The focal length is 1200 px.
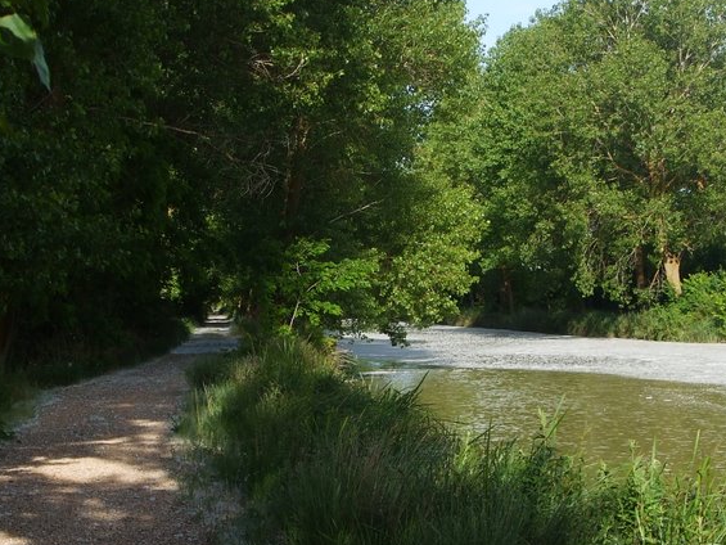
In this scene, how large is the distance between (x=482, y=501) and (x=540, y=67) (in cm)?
3736

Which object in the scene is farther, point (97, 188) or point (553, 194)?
point (553, 194)

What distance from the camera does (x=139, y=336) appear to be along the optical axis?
76.8 feet

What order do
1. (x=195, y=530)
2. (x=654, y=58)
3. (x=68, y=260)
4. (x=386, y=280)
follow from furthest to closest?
(x=654, y=58) > (x=386, y=280) > (x=68, y=260) > (x=195, y=530)

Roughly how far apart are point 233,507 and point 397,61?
13786mm

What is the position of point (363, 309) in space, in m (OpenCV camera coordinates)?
(0.00, 0.67, 21.82)

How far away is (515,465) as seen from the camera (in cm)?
753

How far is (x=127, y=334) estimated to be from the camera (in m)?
21.1

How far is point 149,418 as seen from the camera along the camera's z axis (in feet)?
41.8

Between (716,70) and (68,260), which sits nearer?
(68,260)

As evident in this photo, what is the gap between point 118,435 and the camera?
37.5ft

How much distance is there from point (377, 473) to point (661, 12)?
122ft

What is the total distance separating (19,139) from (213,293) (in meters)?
16.9

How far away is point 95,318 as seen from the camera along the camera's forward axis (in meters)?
19.7

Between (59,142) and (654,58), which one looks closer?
(59,142)

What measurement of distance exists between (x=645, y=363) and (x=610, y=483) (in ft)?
64.7

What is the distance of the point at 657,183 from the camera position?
3875 cm

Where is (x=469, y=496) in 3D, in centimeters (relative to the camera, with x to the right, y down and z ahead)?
(57, 120, 635)

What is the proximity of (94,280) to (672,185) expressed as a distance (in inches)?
954

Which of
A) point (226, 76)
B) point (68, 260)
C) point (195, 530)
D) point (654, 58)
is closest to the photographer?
point (195, 530)

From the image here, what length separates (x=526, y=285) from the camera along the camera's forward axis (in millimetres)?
49996

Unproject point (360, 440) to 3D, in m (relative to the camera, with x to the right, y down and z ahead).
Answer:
(-0.02, 1.16, 8.20)

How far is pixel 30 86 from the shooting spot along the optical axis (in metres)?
12.2
